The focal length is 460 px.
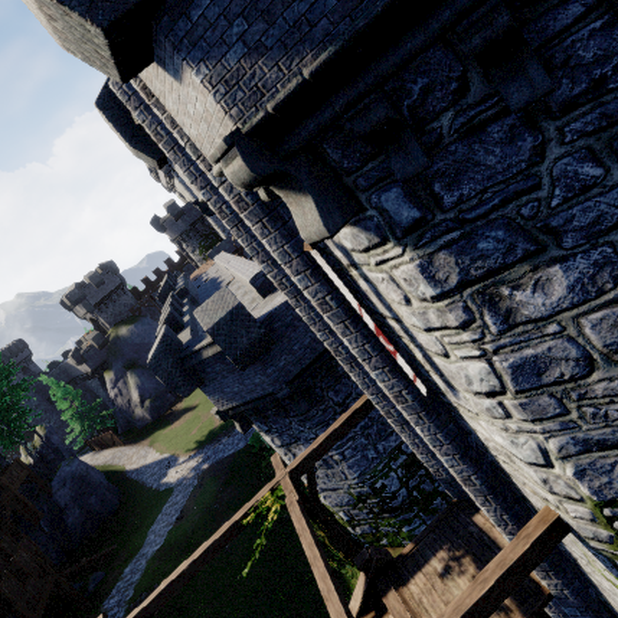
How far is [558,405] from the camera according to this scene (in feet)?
17.7

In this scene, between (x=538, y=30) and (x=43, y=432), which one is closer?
(x=538, y=30)

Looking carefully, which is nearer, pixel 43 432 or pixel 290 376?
pixel 290 376

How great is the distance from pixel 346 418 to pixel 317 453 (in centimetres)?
114

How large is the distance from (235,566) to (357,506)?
362 inches

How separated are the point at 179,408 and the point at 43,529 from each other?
16953mm

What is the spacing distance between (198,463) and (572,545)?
32.3m

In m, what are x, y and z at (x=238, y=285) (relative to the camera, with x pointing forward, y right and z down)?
(25.58, -4.03, -1.35)

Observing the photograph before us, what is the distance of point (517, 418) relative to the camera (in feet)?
19.0

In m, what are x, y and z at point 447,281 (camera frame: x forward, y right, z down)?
(4.95, 1.43, -0.31)

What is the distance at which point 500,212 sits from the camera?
434 centimetres

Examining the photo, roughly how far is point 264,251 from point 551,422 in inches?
230

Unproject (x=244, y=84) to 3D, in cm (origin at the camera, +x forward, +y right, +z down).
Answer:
(389, -58, -200)

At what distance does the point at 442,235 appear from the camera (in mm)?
4656

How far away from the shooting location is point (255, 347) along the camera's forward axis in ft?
46.5

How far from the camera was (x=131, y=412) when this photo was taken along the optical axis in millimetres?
53695

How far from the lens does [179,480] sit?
118ft

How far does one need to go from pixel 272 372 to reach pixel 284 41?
476 inches

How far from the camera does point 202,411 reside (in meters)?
45.0

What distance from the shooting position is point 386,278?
5.39m

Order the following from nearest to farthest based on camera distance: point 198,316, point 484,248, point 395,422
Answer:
point 484,248, point 395,422, point 198,316

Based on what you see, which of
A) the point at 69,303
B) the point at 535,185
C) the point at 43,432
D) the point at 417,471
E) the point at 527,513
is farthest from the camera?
the point at 69,303

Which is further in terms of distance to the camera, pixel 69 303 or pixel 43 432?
pixel 69 303
